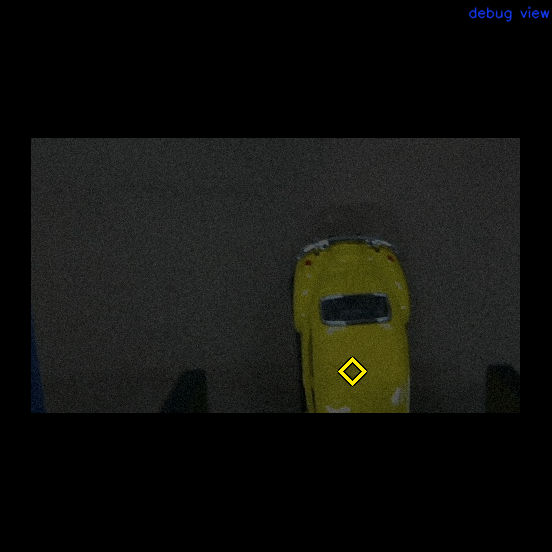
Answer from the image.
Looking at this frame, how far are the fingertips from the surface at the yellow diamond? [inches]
approx 0.2 in
